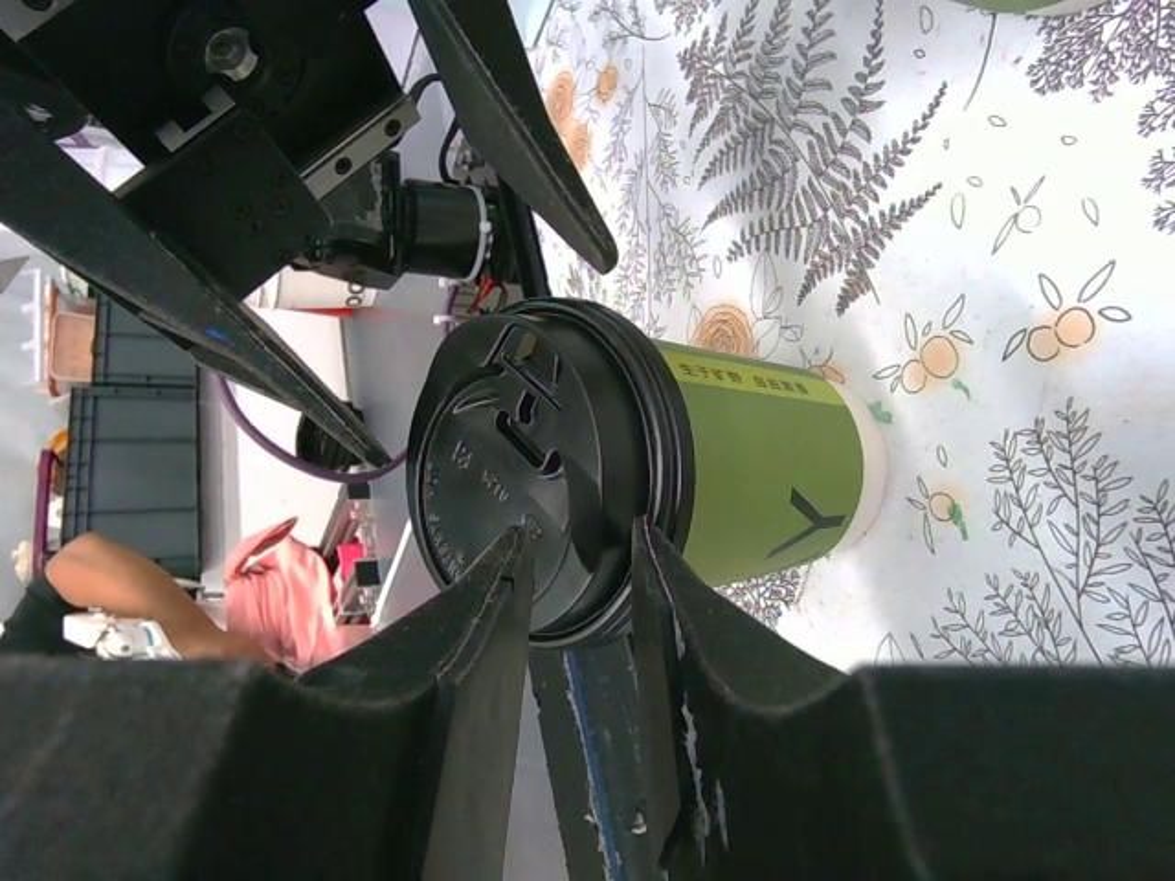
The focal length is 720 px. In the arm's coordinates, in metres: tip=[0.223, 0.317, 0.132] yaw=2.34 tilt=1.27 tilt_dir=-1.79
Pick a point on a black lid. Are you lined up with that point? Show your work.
Black lid: at (540, 417)
Going straight down, the gripper lands at: (601, 540)
Offset right in the image ≈ -0.017 m
Offset up in the image ≈ 0.027 m
Image right, in the arm's axes = (cos(yaw), sin(yaw)) = (cos(2.34), sin(2.34)) = (-0.696, 0.718)
Image up, in the arm's axes = (-sin(yaw), cos(yaw)) = (-0.718, -0.696)
Move = offset right × image right + offset up × image up = -0.017 × (-0.696, 0.718) + 0.027 × (-0.718, -0.696) = (-0.008, -0.031) m
Target = tip + move = (0.223, 0.317) + (-0.008, -0.031) = (0.215, 0.286) m
Length of the move = √((-0.008)² + (-0.031)²) = 0.032 m
Lined up (within 0.02 m)? 0.032 ≥ 0.02, so no
